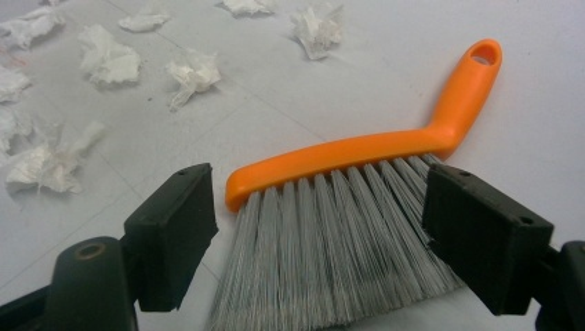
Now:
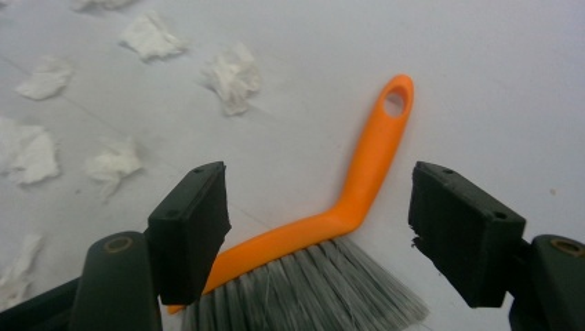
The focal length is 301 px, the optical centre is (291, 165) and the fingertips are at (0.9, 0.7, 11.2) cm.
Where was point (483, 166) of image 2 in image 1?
out of view
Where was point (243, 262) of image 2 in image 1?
[308, 164]
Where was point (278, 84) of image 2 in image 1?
[358, 44]
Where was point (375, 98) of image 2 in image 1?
[461, 56]
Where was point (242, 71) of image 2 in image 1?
[327, 24]
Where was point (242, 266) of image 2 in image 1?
[305, 168]
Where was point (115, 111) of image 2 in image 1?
[201, 45]
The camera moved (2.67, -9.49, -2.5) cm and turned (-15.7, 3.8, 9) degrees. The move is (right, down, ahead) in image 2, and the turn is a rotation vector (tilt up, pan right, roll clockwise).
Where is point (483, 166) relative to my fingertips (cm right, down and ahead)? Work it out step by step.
Same point in image 1: out of view, so can't triangulate
Depth ≈ 19.6 cm
Right of the camera = (x - centre x) × depth / focal length = (483 - 291) × 19.6 / 301 = 12.5 cm
Down from the camera = (y - centre y) × depth / focal length = (166 - 165) × 19.6 / 301 = 0.1 cm
Offset = (right, down, depth) - fingertips = (12.5, 0.1, 19.6) - (0.9, 0.7, 11.2) = (11.6, -0.6, 8.4) cm
Would closing now pinch that exact spot? no
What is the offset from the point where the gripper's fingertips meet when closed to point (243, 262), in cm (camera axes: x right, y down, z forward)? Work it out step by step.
Same point in image 1: (308, 164)
Lens distortion: small
Without the rotation = (308, 164) rotated by (15.7, -3.8, -9) degrees = (281, 78)
Shift in y = 78 - 262 = -184 px
Pixels from centre = 78 - 165 = -87 px
Depth = (focal length × move down - pixels from centre × move ahead) / shift = (301 × (-9.49) - (-87) × (-2.5)) / (-184) = (-2856.49 - 217.5) / (-184) = -3073.99 / (-184) = 16.7 cm
Right of the camera = (x - centre x) × depth / focal length = (243 - 291) × 16.7 / 301 = -2.7 cm
Down from the camera = (y - centre y) × depth / focal length = (262 - 165) × 16.7 / 301 = 5.4 cm
Offset = (right, down, depth) - fingertips = (-2.7, 5.4, 16.7) - (0.9, 0.7, 11.2) = (-3.6, 4.7, 5.5) cm
Would closing now pinch that exact spot? no
